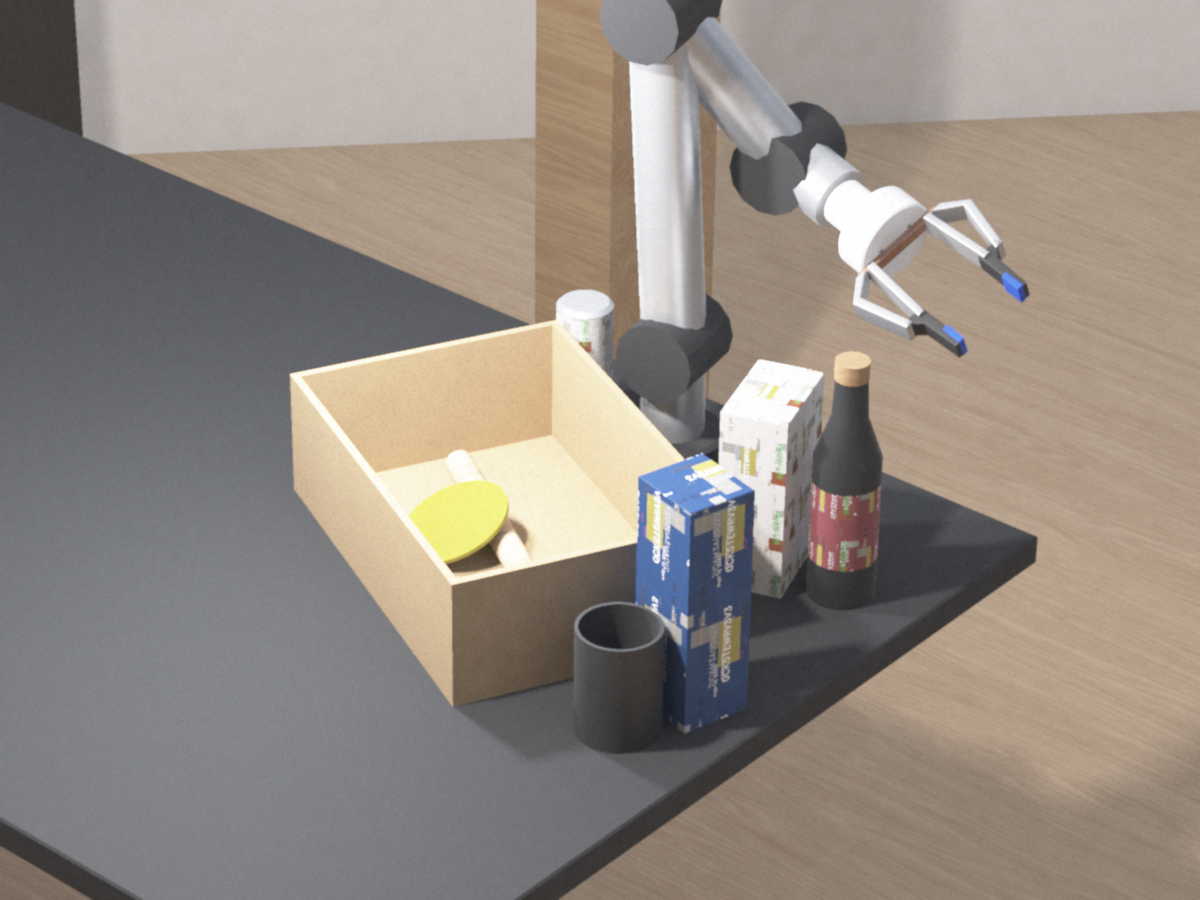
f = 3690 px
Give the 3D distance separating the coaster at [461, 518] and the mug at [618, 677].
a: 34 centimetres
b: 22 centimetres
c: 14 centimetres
a
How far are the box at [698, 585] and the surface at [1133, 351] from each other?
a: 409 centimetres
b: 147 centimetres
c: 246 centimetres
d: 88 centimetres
c
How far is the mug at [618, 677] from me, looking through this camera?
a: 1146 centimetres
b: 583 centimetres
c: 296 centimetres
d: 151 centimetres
c
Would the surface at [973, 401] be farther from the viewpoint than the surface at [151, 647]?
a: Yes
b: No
a
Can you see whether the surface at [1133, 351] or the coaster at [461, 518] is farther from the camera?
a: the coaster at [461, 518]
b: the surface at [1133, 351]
b
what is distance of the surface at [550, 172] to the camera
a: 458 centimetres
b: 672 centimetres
a
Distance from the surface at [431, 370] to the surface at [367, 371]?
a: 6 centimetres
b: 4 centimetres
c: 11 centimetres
a
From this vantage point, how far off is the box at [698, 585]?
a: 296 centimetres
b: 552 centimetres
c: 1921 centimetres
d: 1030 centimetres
a
